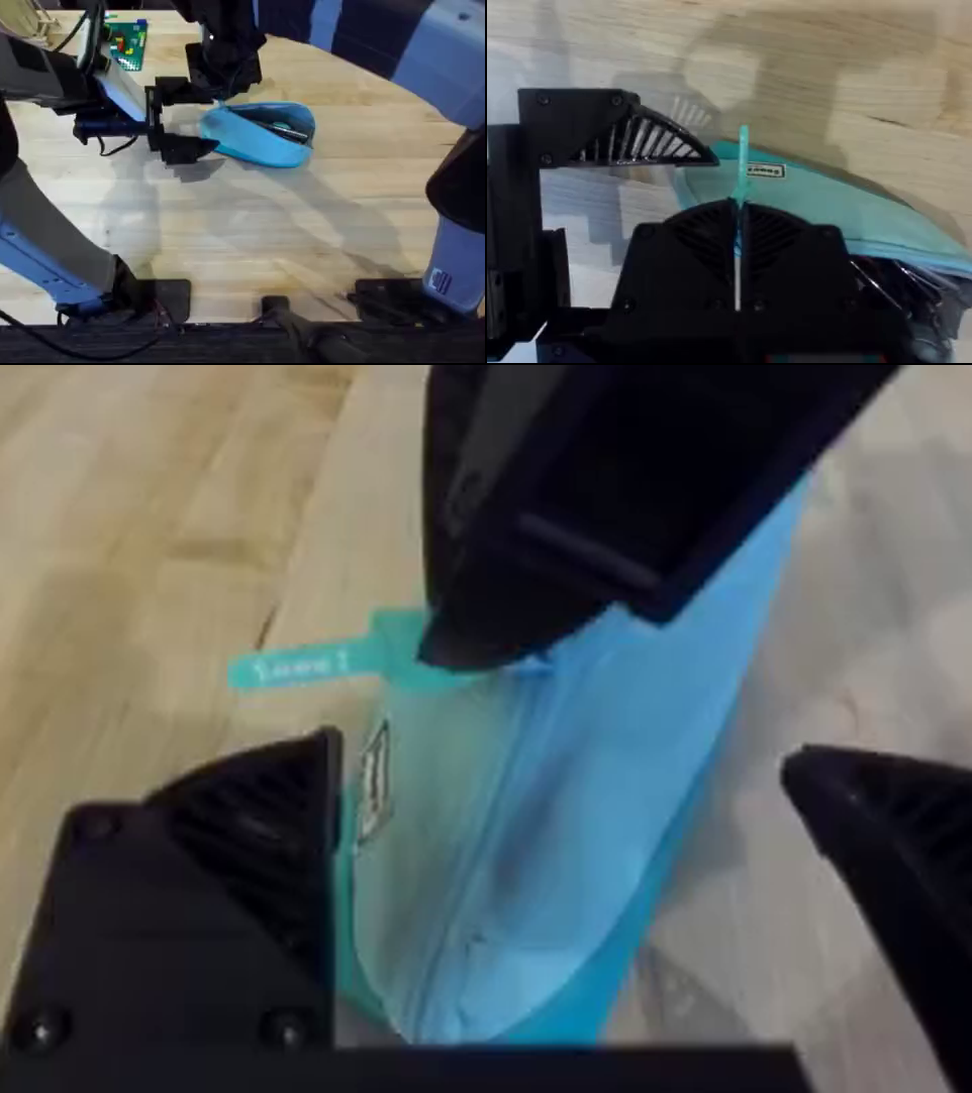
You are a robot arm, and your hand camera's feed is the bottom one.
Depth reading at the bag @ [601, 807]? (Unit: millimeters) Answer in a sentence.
The camera depth at the bag @ [601, 807] is 246 millimetres.
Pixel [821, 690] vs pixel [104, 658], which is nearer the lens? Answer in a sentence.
Of pixel [104, 658] and pixel [821, 690], the one nearer the lens is pixel [104, 658].
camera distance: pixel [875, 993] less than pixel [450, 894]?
No
